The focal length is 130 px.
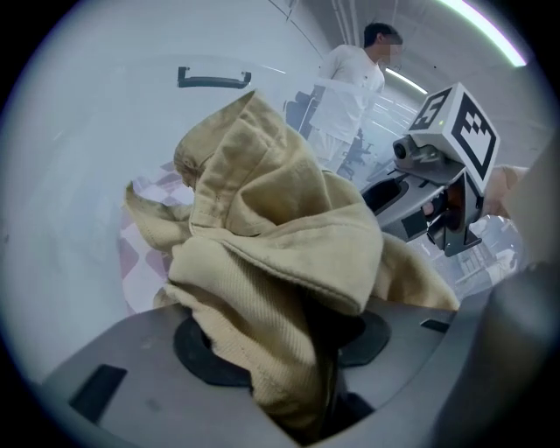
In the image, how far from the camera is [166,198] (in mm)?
247

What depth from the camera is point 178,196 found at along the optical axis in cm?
25.8
